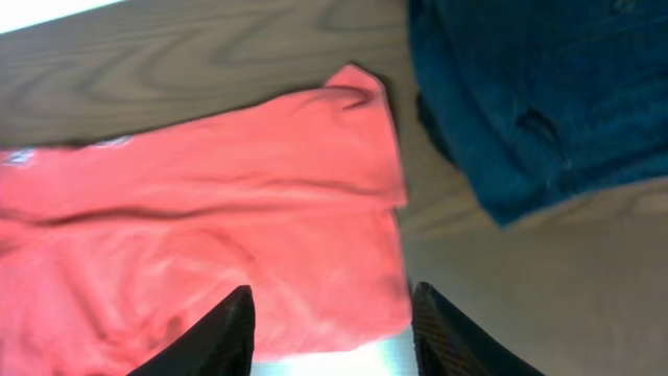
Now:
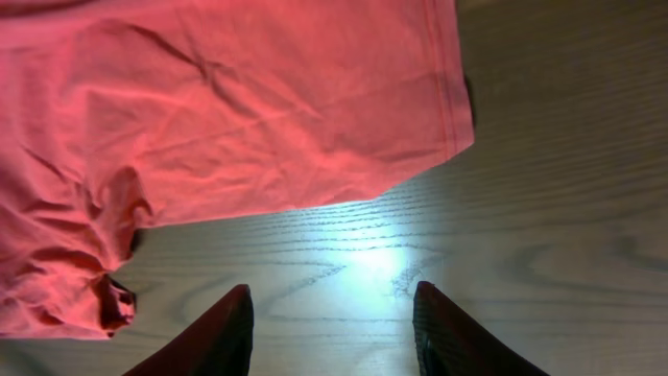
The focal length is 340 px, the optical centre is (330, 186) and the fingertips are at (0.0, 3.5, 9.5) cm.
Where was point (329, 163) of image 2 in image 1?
[319, 326]
